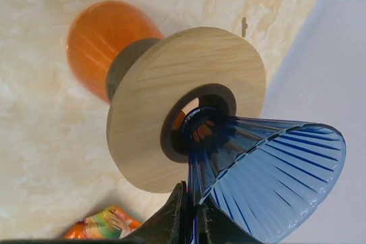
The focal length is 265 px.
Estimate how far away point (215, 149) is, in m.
0.14
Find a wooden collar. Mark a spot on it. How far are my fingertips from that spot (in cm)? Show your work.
Where the fingertips would meet: at (193, 191), depth ≈ 14.9 cm
Wooden collar: at (153, 106), depth ≈ 14.6 cm
Ahead = object depth − fingertip depth = 14.6 − 14.9 = -0.3 cm
Right of the fingertips ≈ -2.2 cm
Down from the fingertips ≈ -4.7 cm
Straight-line distance = √(ahead² + right² + down²) = √((-0.3)² + (-2.2)² + (-4.7)²) = 5.2 cm
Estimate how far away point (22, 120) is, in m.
0.24
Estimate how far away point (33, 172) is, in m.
0.28
